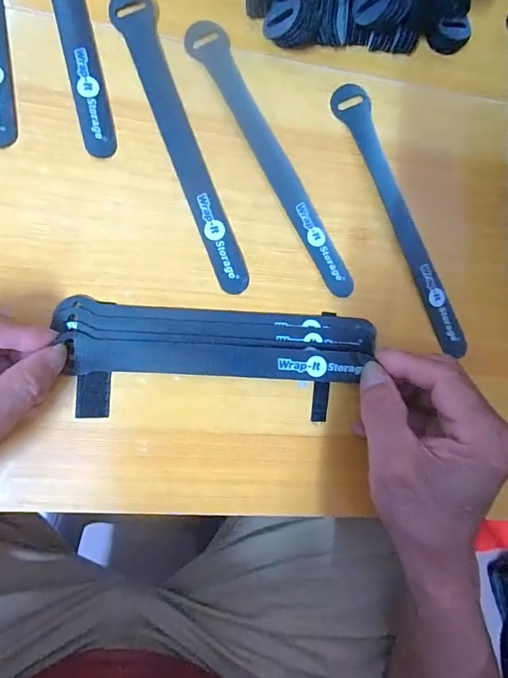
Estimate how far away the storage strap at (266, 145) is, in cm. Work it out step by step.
Edge pixels: (195, 23), (353, 288)
Actual size ≈ 20.3 cm
Size in pixels = √((353 − 195)² + (288 − 23)²) = 309 px
Focal length ≈ 430 px
Distance = focal length × actual size / size in pixels = 430 × 20.3 / 309 = 28.2 cm
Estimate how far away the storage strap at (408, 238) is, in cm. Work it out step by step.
Edge pixels: (341, 85), (465, 355)
Actual size ≈ 20.4 cm
Size in pixels = √((465 − 341)² + (355 − 85)²) = 297 px
Distance = focal length × actual size / size in pixels = 430 × 20.4 / 297 = 29.5 cm
